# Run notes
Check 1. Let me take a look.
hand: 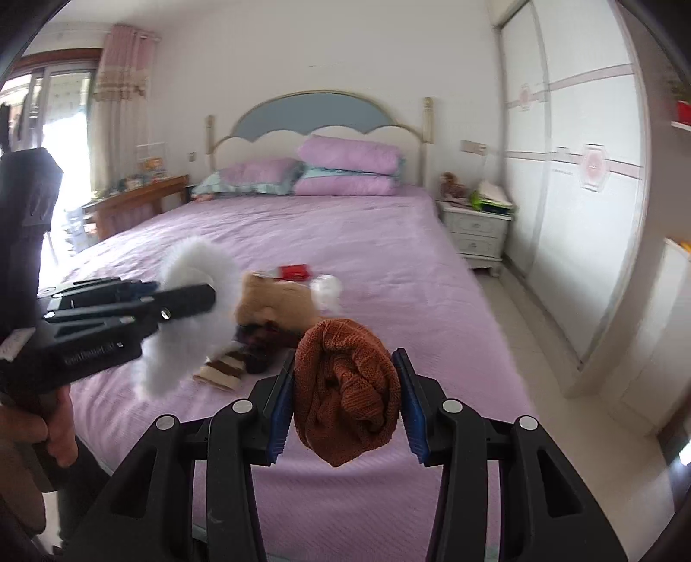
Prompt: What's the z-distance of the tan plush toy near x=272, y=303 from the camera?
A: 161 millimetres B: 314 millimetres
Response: B

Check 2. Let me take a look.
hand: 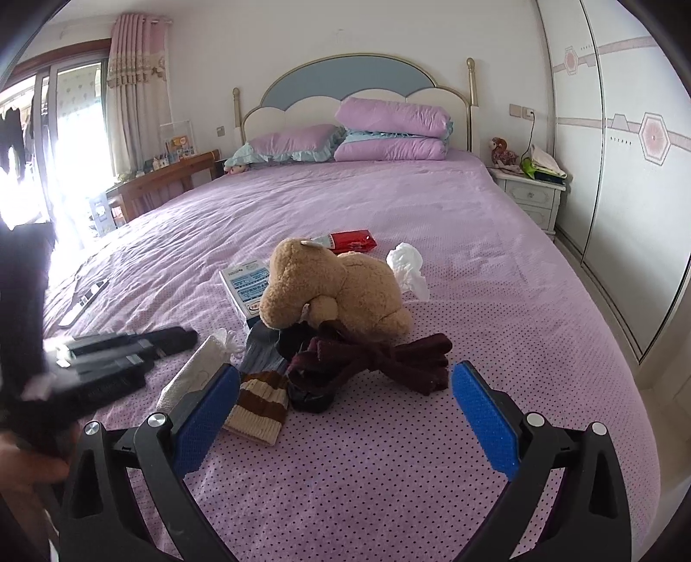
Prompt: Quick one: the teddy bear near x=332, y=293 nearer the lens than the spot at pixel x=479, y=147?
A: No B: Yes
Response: B

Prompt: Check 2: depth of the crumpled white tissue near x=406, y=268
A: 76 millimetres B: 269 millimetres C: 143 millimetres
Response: B

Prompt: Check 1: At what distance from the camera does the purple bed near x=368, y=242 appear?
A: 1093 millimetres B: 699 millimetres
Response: B

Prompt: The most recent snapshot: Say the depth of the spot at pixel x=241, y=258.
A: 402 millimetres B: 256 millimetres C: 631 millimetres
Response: A

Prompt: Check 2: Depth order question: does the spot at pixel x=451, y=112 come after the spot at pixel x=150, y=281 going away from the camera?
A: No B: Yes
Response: B

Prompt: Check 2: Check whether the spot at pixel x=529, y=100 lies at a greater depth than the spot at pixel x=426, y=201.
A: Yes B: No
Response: A

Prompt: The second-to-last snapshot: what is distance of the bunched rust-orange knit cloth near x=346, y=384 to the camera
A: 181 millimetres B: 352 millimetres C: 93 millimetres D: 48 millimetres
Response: C

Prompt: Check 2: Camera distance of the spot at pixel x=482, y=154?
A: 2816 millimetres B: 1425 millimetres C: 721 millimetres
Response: B

